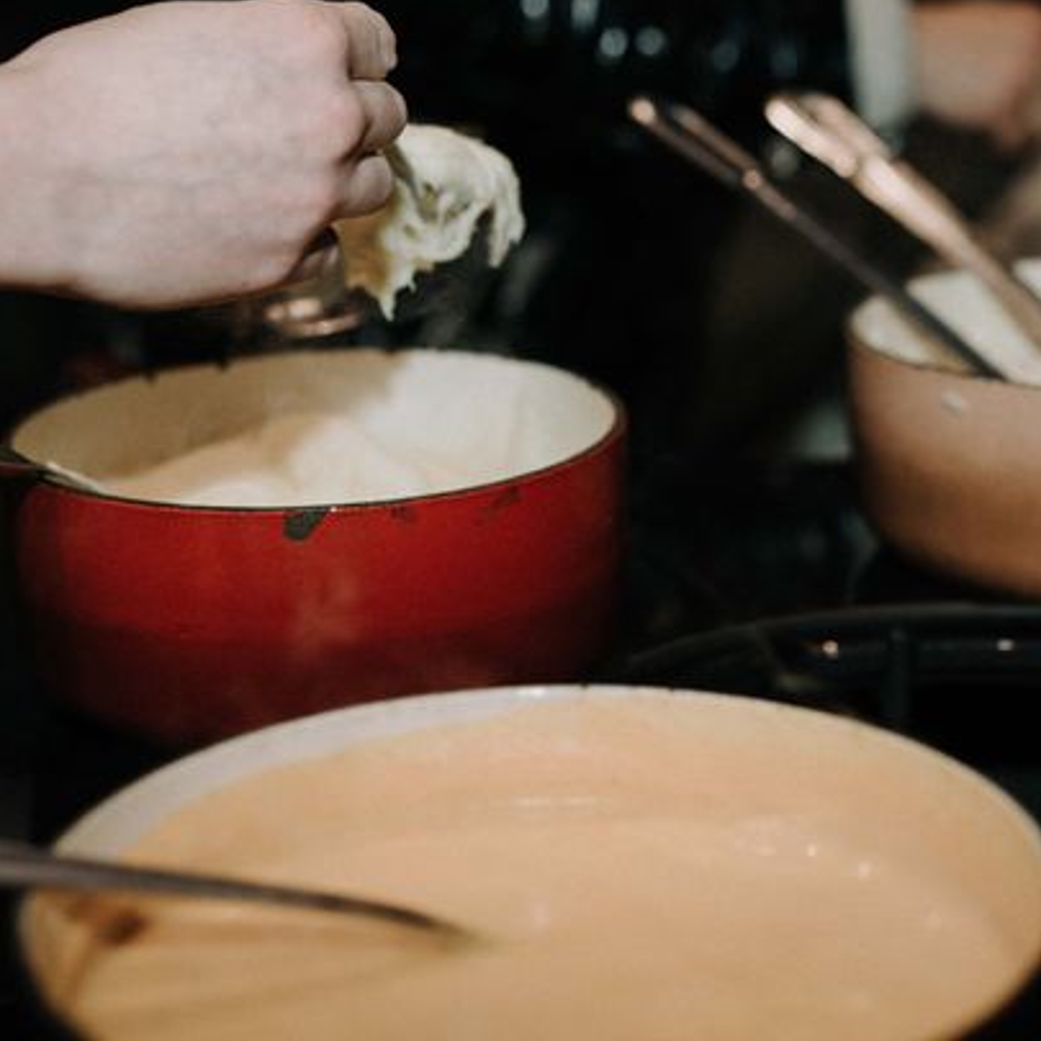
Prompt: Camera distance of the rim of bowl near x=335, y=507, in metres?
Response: ~0.835 meters.

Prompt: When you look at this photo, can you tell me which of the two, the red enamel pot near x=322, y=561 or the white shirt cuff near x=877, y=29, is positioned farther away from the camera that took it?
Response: The white shirt cuff.

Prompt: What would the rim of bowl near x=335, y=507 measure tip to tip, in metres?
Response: ~0.199 meters.

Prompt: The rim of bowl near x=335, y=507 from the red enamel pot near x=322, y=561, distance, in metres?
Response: ~0.017 meters.

